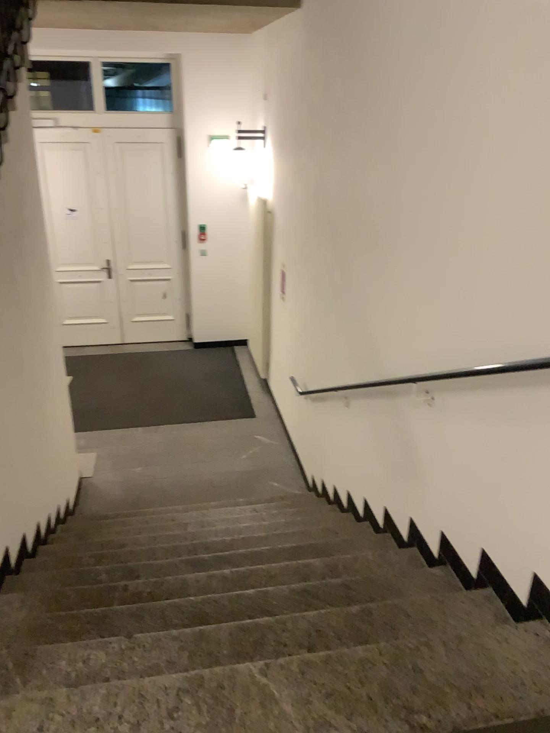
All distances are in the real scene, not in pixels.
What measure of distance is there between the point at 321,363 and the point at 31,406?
191cm

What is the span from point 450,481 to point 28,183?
2899 mm

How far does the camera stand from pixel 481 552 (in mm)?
2225

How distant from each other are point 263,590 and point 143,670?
71cm

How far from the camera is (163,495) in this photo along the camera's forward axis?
15.4ft

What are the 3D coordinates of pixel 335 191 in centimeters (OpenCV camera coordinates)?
(39, -107, 390)

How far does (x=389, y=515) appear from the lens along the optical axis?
3.21 m

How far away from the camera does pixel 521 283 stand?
1.94 metres

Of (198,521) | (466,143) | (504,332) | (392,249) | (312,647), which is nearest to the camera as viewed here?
(312,647)

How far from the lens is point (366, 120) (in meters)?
3.19

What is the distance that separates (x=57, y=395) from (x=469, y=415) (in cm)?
239

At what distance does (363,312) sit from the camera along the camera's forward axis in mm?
3424

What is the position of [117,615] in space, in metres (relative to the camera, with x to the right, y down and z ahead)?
(-0.56, 0.92, 2.18)

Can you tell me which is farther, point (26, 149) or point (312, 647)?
point (26, 149)

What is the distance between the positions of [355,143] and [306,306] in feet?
4.10

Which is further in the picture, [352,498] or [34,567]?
[352,498]

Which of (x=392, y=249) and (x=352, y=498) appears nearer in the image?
(x=392, y=249)

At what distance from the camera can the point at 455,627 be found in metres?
1.95

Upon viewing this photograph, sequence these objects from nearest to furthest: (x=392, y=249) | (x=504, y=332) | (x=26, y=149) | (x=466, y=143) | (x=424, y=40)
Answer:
(x=504, y=332) < (x=466, y=143) < (x=424, y=40) < (x=392, y=249) < (x=26, y=149)

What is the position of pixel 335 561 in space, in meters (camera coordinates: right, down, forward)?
(0.28, 0.93, 2.80)

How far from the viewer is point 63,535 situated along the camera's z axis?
3.70 m

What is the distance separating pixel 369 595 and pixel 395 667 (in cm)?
59

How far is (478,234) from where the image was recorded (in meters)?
2.16
